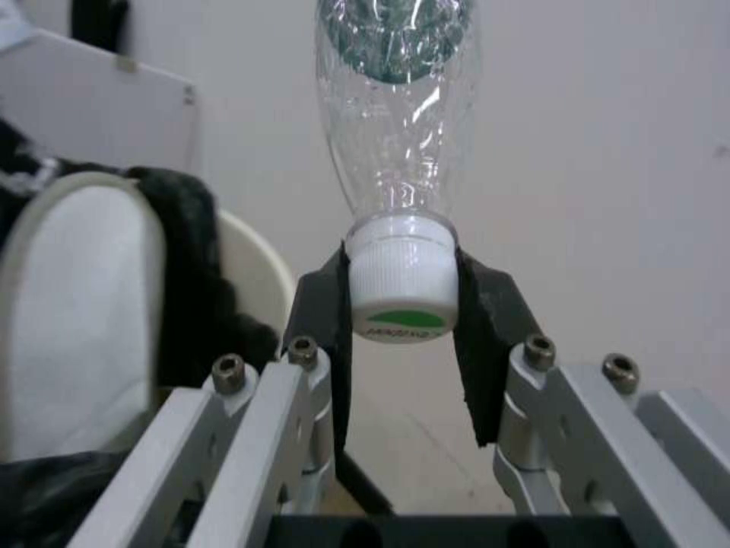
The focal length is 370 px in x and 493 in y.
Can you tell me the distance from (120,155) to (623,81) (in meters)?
0.963

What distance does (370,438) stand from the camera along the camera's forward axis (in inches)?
29.84

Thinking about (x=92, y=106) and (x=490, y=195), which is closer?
(x=490, y=195)

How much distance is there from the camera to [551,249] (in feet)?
1.797

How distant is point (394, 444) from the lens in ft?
2.381

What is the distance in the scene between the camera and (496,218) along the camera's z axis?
587 millimetres

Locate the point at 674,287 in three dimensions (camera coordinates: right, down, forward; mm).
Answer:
(401, 12, 475)

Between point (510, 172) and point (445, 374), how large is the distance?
10.82 inches

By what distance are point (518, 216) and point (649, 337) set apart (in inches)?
8.25

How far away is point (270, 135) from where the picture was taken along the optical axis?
0.825 m

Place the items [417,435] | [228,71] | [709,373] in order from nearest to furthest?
[709,373] → [417,435] → [228,71]

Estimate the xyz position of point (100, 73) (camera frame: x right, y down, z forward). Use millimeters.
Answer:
(-538, -309, 752)

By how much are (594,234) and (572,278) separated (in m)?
0.054

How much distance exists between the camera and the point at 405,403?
27.63 inches

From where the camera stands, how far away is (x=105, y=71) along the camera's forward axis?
2.480 ft

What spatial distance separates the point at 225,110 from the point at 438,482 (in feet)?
2.561

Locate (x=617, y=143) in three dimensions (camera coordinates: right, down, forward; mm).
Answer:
(341, -133, 496)

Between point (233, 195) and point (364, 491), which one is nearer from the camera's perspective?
point (364, 491)

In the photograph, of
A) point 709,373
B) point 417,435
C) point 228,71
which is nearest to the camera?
point 709,373

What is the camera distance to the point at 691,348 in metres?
0.471

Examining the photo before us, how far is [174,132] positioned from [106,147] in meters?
0.155

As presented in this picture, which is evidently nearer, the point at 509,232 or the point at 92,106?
the point at 509,232

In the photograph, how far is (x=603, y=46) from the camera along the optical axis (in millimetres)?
496
